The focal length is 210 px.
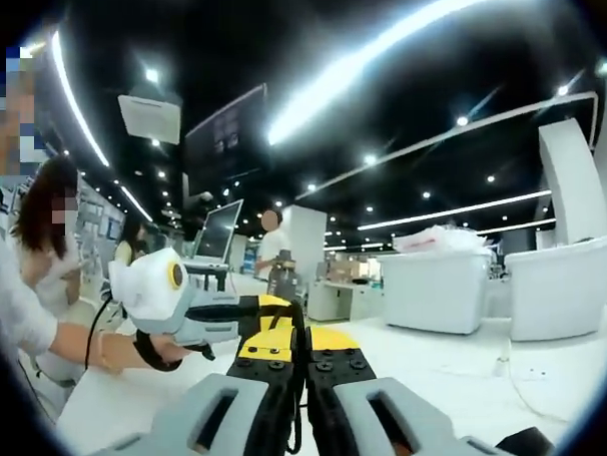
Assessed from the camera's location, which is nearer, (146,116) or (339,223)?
(146,116)

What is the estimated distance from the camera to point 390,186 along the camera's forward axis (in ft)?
13.795

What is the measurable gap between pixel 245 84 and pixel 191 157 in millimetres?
1641

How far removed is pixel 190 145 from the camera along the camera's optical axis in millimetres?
960

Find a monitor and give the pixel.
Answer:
[219, 240]

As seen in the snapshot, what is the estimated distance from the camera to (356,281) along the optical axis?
403.4cm

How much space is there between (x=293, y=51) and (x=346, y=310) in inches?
158.41

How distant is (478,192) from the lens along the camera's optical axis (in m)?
3.419

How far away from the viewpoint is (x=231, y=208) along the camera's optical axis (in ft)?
2.627

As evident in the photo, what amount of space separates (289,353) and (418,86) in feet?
8.995

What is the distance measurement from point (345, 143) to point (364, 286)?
90.53 inches

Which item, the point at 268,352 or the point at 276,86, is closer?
the point at 268,352

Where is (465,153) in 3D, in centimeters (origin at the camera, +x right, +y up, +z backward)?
(268.4, 122.6, -260.2)

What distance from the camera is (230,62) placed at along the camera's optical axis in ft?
5.420

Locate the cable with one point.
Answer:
(299,405)

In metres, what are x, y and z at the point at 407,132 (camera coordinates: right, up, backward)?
(1.502, 1.383, -2.591)

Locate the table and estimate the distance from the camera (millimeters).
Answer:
[458,359], 309 millimeters

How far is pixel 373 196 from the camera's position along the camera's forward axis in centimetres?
475.9

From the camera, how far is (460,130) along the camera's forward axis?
76.19 inches
